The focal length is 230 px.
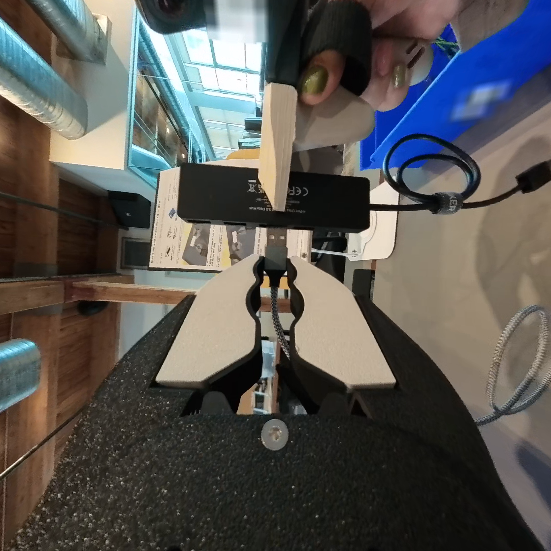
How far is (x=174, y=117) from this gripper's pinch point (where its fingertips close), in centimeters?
609.1

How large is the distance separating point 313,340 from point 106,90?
3526 mm

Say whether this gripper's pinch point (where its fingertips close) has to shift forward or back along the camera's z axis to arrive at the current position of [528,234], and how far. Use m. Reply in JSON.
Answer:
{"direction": "forward", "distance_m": 0.092}

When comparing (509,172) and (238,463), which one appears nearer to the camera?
(238,463)

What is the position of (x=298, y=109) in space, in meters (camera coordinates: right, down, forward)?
(0.012, -0.084, 0.117)

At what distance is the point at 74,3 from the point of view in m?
2.035

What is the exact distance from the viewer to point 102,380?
12.073 ft

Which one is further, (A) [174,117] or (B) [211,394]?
(A) [174,117]

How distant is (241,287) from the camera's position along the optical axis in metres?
0.098

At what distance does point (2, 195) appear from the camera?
1855 mm

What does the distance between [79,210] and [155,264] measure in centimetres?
362.8

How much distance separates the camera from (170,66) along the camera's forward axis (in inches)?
159.25

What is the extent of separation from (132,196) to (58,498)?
13.253 ft

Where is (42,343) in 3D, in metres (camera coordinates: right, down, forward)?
(-2.477, 0.728, 2.458)

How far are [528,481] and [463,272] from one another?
0.217m

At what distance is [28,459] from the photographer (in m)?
2.501

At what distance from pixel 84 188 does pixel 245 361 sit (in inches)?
172.29

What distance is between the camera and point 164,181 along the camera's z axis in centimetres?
65.7

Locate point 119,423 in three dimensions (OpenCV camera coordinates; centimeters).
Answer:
(-3.6, 3.4, 5.4)

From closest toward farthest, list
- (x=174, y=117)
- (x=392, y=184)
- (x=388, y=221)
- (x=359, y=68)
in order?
(x=359, y=68), (x=392, y=184), (x=388, y=221), (x=174, y=117)

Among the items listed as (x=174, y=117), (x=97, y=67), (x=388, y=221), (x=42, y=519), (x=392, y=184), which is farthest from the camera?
(x=174, y=117)

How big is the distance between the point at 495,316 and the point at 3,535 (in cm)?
477.5

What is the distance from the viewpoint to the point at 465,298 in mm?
299

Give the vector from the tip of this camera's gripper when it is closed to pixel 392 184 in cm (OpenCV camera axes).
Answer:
(8.2, -5.3, 1.6)

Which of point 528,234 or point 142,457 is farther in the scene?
point 528,234

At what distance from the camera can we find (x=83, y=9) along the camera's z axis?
214.4cm

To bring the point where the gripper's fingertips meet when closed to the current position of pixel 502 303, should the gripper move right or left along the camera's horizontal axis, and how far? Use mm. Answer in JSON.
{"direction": "right", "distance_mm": 251}
